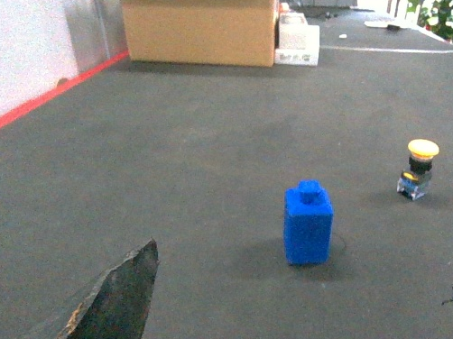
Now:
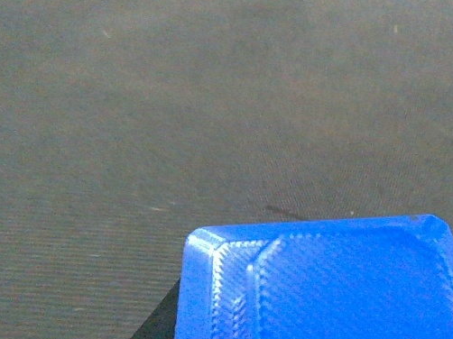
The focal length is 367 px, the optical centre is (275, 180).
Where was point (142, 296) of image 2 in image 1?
[236, 242]
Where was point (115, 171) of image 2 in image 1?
[212, 202]
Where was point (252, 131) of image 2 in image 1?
[270, 188]
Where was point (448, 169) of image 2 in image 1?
[357, 204]
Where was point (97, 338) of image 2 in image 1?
[223, 253]
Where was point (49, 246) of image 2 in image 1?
[192, 228]
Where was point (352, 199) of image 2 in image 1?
hidden
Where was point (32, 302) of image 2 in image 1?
[193, 244]
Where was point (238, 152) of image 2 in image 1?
[266, 196]
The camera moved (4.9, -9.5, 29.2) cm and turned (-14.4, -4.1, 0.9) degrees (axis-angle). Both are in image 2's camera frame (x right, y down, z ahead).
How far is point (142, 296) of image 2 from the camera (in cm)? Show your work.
Match in image 1: (236, 242)
Lens distortion: small
Corrected for the turn = (236, 242) rotated by (14.4, 4.1, -0.9) degrees = (263, 149)
Parallax in y = 149 − 296 = -147 px
Pixels from centre = 149 − 180 = -31 px
Depth = (focal length × move down − pixels from centre × move ahead) ÷ parallax = (367 × (-9.5) − (-31) × 29.2) ÷ (-147) = (-3486.5 − (-905.2)) ÷ (-147) = -2581.3 ÷ (-147) = 17.6 cm
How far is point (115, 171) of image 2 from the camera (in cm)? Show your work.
Match in image 1: (212, 202)
Lens distortion: small
Corrected for the turn = (212, 202) rotated by (14.4, 4.1, -0.9) degrees = (238, 110)
Parallax in x = 238 − 115 = 123 px
Pixels from centre = 238 − 275 = -37 px
Depth = (focal length × move right − pixels from centre × move ahead) ÷ parallax = (367 × 4.9 − (-37) × 29.2) ÷ 123 = (1798.3 − (-1080.4)) ÷ 123 = 2878.7 ÷ 123 = 23.4 cm
